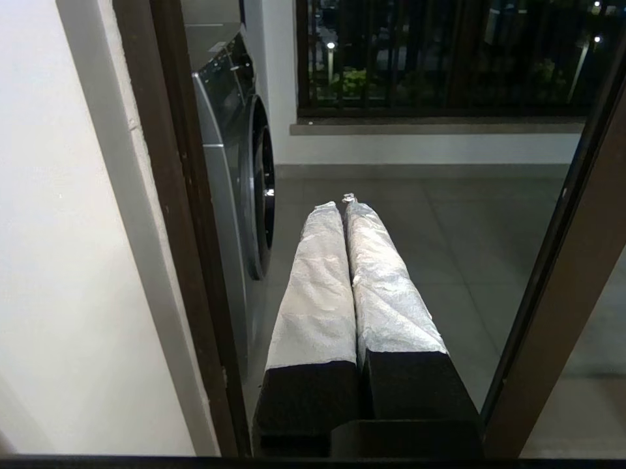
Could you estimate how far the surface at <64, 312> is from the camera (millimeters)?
274 mm

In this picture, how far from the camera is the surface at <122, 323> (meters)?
0.346 m

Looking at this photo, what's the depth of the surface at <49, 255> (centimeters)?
25.7 cm

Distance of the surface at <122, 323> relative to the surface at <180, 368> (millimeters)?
154 mm

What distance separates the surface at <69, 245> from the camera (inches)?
10.8 in

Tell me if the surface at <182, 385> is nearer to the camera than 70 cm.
yes

